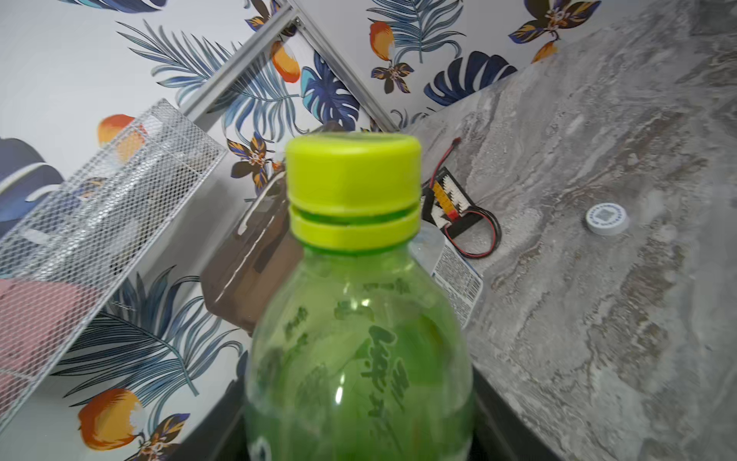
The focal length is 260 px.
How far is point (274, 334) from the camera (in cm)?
6.9
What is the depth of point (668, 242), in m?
0.224
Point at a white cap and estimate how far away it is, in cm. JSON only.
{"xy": [607, 219], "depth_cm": 26.3}
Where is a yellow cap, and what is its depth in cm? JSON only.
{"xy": [351, 173], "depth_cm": 6.0}
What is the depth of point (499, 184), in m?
0.386
